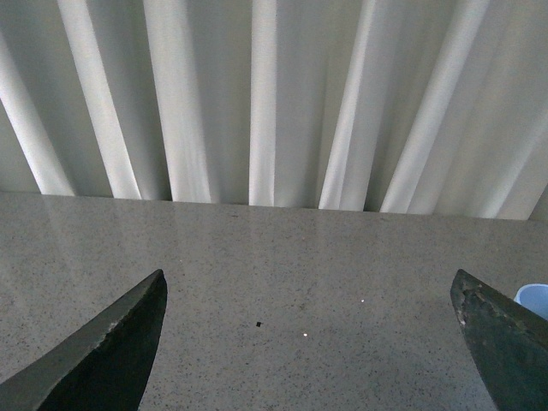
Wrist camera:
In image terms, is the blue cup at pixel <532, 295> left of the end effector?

no

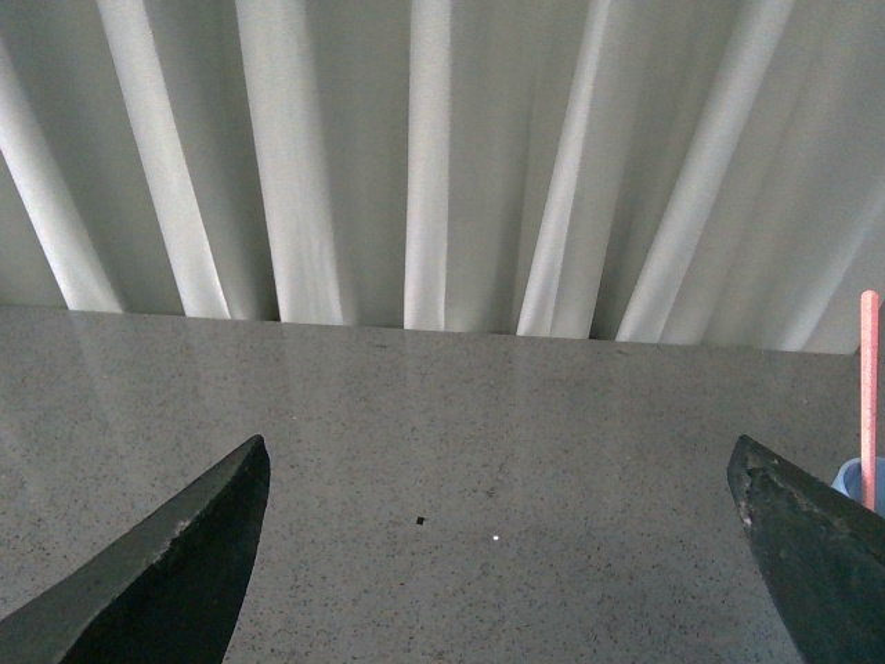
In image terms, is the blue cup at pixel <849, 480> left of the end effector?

no

